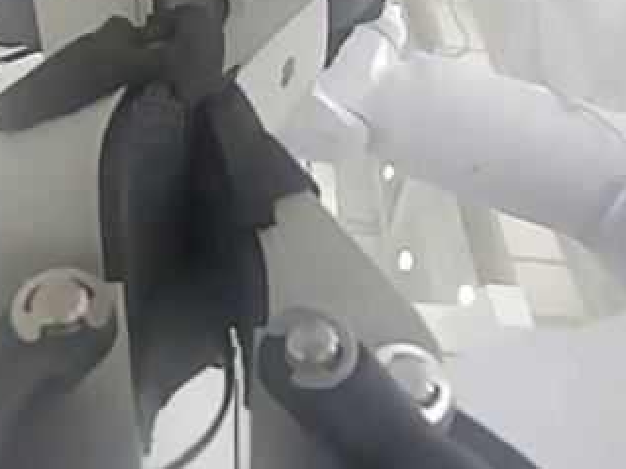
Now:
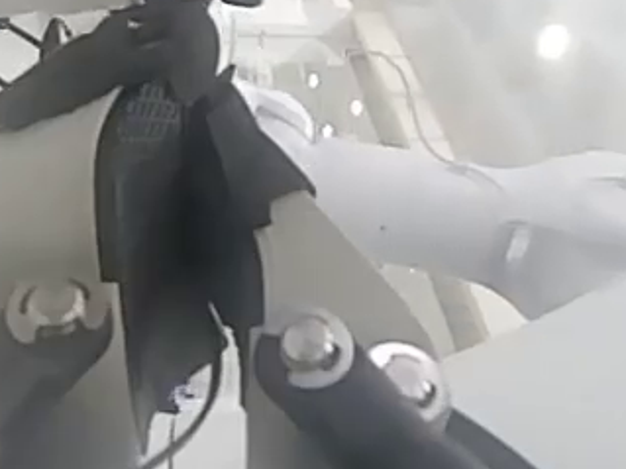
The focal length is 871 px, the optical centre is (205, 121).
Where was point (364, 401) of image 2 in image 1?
on the gripper
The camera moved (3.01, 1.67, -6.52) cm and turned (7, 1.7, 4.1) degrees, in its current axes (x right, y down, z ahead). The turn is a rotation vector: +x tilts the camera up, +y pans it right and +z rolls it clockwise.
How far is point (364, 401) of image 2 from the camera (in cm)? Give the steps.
In image 1: it moves with the camera, so can't triangulate
Depth by eye ≈ 8.5 cm
